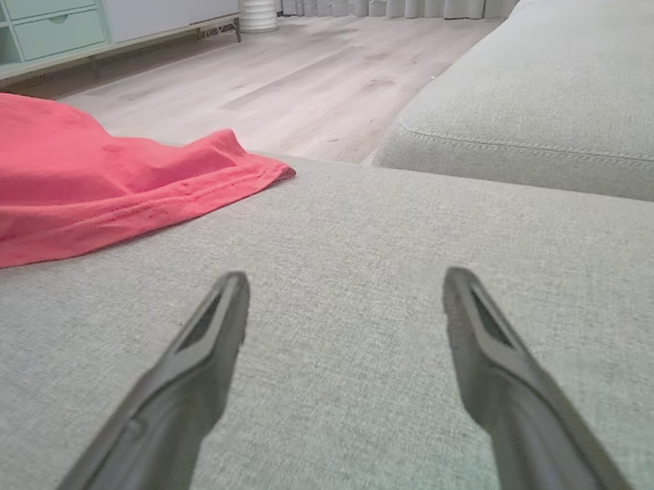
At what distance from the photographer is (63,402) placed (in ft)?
0.579

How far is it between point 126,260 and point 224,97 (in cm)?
187.4

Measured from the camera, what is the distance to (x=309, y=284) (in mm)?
224

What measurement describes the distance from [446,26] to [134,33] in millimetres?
1994

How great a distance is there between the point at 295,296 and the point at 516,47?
706mm

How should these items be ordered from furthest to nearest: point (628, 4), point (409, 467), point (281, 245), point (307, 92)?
point (307, 92)
point (628, 4)
point (281, 245)
point (409, 467)

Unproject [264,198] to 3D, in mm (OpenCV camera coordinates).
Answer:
(-40, -31, 315)

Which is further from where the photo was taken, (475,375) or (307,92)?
(307,92)

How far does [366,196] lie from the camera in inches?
12.32

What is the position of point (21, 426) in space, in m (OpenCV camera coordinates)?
(-0.107, 0.064, 0.170)

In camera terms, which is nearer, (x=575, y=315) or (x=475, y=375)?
(x=475, y=375)

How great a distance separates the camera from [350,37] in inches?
119.19

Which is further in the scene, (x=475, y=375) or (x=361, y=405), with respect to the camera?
(x=361, y=405)

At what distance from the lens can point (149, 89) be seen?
2.183m

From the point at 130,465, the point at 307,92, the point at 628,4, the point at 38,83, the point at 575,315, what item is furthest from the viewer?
the point at 38,83

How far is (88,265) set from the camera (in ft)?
0.830

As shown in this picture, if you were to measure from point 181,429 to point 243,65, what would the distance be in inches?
104.92

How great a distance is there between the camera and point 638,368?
0.548 ft

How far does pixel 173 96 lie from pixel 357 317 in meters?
2.059

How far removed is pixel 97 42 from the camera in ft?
7.189

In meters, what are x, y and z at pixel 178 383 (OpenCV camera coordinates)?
(-0.024, 0.022, 0.078)

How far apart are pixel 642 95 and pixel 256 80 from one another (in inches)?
74.97

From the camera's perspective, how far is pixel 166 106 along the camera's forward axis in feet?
6.361
